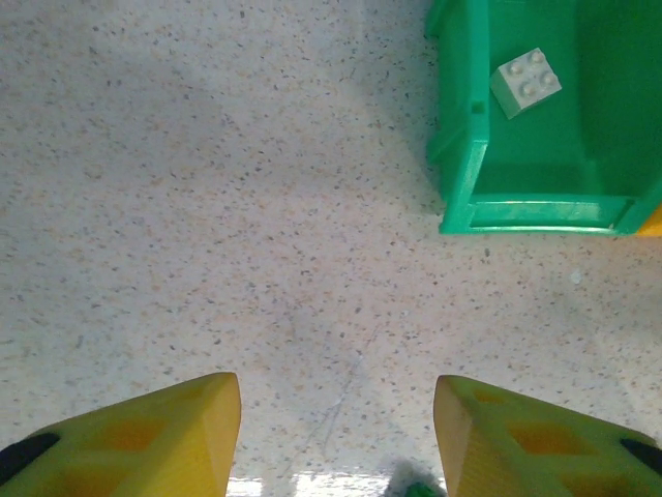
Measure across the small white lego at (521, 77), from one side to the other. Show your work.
True size ≈ 3.1 cm
Edges: (511, 60), (535, 103)
Size in pixels = √((535 − 511)² + (103 − 60)²) = 49 px
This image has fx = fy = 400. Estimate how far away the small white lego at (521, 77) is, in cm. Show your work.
Distance from the camera = focal length × true size ÷ size in pixels = 400 × 3.1 ÷ 49 = 25.3 cm
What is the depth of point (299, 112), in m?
0.27
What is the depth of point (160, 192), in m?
0.26
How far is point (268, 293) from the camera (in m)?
0.26
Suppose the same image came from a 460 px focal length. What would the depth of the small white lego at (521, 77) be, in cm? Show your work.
Distance from the camera = focal length × true size ÷ size in pixels = 460 × 3.1 ÷ 49 = 29.1 cm
